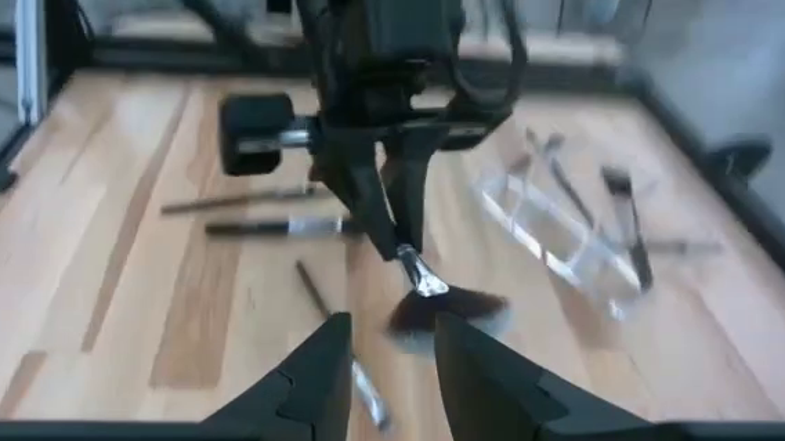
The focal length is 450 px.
If the items were listed from top to bottom as they appear in the image, would the fluffy-tipped brush located at column 434, row 297 come before the thin brush located at column 375, row 405?
Answer:
yes
Suppose you tipped the photo onto its side so its top edge faced right. Which of the fluffy-tipped brush located at column 434, row 297 or the thin brush located at column 375, row 405 would sit nearer the left edge?
Answer:
the thin brush
